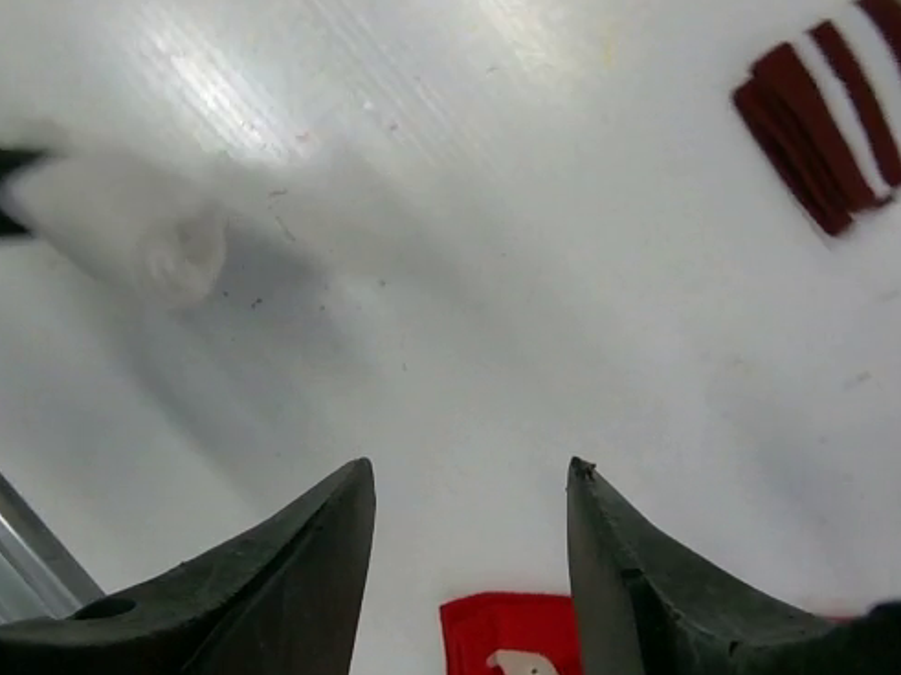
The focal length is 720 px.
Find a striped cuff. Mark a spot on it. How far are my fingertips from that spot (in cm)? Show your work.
Where the fingertips would meet: at (467, 478), depth ≈ 14.9 cm
Striped cuff: at (843, 103), depth ≈ 27.4 cm
Ahead = object depth - fingertip depth = 27.4 - 14.9 = 12.5 cm
Right of the fingertips ≈ 13.9 cm
Down from the fingertips ≈ -12.8 cm
Distance = √(ahead² + right² + down²) = √(12.5² + 13.9² + (-12.8)²) = 22.7 cm
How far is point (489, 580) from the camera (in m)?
0.35
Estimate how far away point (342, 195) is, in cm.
32.3
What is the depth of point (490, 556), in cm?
34.8
